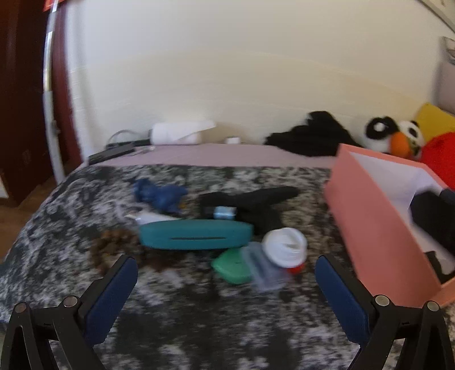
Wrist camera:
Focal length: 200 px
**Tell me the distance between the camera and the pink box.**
23.8 centimetres

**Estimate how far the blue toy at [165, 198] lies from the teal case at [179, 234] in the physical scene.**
11.9 centimetres

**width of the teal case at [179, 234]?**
4.2 centimetres

